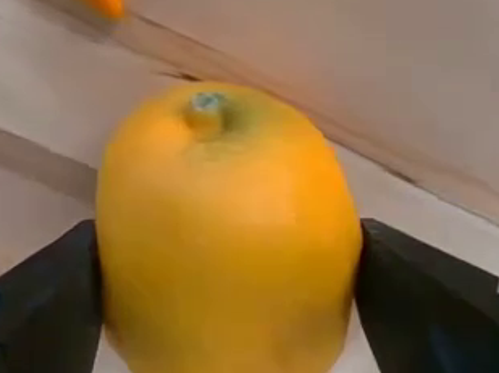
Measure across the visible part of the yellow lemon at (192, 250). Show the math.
Real size ≈ 4.6 cm
Opposite edges: (99, 250), (359, 250)
Apparent size = 359 − 99 = 260 px
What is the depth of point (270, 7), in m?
0.10
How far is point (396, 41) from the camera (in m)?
0.10
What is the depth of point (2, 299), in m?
0.07
